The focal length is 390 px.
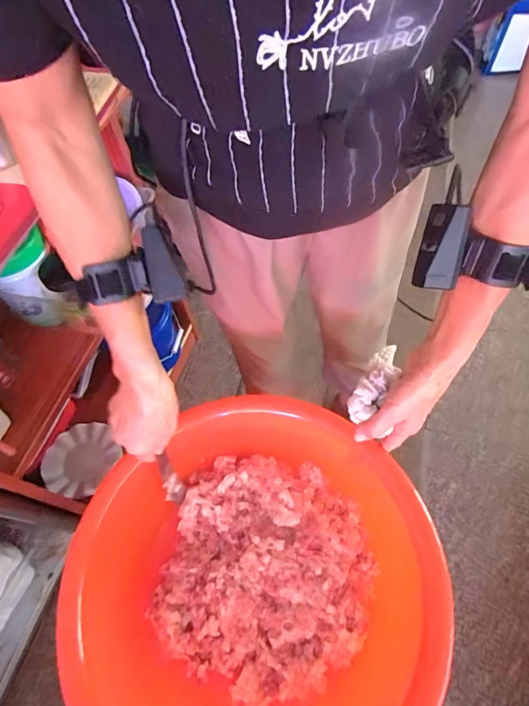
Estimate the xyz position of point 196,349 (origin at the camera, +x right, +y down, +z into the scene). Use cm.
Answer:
(-20.4, -1.1, 117.5)

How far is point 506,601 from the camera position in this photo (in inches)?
33.60

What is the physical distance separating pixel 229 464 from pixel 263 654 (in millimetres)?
224

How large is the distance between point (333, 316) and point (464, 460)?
2.155ft

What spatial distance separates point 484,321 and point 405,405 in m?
0.11

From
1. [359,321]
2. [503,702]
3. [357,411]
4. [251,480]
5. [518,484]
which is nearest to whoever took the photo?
[357,411]

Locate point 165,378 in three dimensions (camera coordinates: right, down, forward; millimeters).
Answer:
(-96, 25, 384)

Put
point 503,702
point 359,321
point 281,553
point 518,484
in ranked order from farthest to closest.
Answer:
1. point 518,484
2. point 503,702
3. point 359,321
4. point 281,553

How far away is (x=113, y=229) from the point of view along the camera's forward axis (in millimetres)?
340

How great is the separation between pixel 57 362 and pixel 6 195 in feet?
1.12

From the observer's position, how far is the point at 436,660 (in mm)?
372

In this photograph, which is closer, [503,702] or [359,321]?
[359,321]

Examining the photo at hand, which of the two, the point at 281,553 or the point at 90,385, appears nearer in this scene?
the point at 281,553

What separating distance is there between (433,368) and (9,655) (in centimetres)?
94.5

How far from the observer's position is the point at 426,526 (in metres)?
0.43

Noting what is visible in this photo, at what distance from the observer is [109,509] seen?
18.45 inches

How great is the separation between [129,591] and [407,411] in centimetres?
39.3

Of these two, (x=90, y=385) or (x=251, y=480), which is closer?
(x=251, y=480)

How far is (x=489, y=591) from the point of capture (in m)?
0.86

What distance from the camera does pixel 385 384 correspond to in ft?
1.40

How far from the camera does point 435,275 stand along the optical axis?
1.083 ft

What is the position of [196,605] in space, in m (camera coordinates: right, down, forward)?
(-0.081, 0.302, 0.471)

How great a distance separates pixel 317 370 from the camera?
3.766ft
